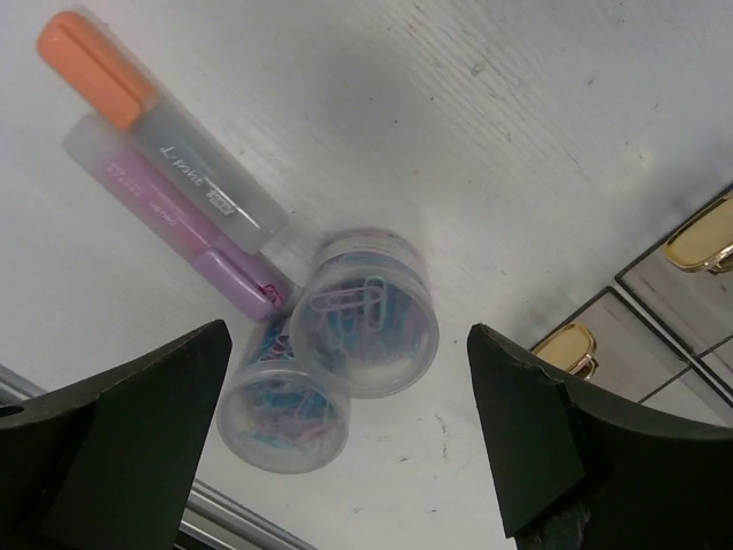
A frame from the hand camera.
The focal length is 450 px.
[request] Tell me which of the surface at [94, 22] and the surface at [609, 249] is more distant from the lens.
Options: the surface at [609, 249] | the surface at [94, 22]
[reply] the surface at [609, 249]
[request] What's the range from the camera to the purple highlighter at [172, 217]?
Options: 200 mm | 861 mm | 96 mm | 415 mm
[reply] 200 mm
[request] Between the orange highlighter at [159, 126] and the surface at [28, 327], how much farther out is the latter?
Options: 40 mm | 61 mm | 91 mm
[reply] 61 mm
[request] How much distance lies between the purple highlighter at [172, 217] and the orange highlighter at [159, 126], point to point?
Options: 39 mm | 9 mm | 19 mm
[reply] 39 mm
[request] The surface at [68, 224] vs the surface at [696, 431], which is nearer the lens?
Options: the surface at [696, 431] | the surface at [68, 224]
[reply] the surface at [696, 431]
[request] How far does the surface at [680, 185] lie from the point of view of this shot?
Options: 421 mm | 200 mm | 45 mm | 95 mm
[reply] 200 mm
[request] Next, the distance between the surface at [696, 431] and the surface at [28, 327].
Options: 2388 mm | 1190 mm | 295 mm | 592 mm
[reply] 295 mm
